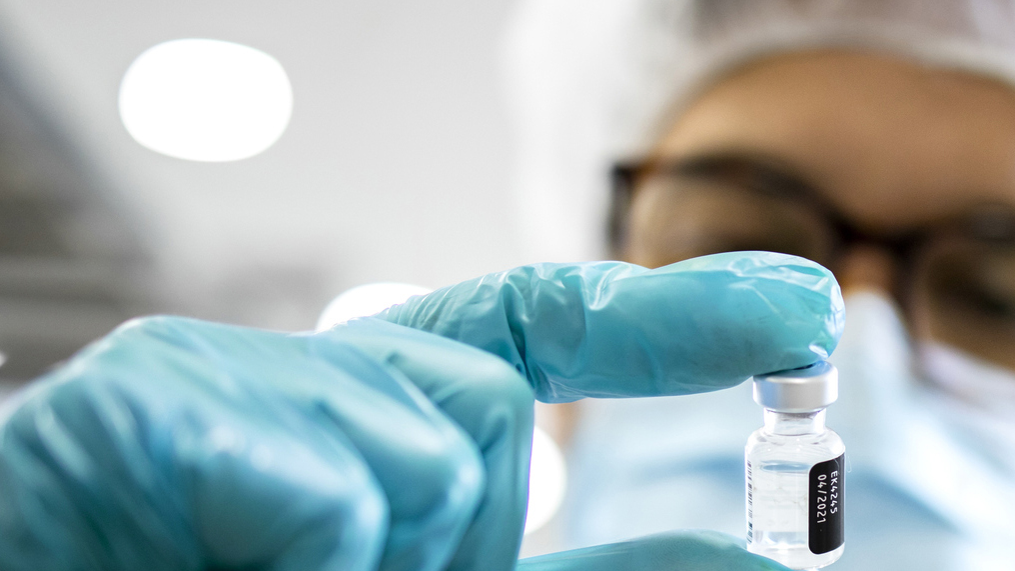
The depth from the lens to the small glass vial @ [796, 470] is 24 centimeters.
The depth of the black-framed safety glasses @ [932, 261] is 38 centimeters.
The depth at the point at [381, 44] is 54 centimeters.
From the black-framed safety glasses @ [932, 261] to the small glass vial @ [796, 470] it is 17 centimeters.
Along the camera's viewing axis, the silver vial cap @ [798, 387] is 23 centimeters out.
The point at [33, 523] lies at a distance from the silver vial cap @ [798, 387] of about 12 centimeters.
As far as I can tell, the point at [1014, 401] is 36 centimeters from the camera.
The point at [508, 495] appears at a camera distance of 22 centimeters.
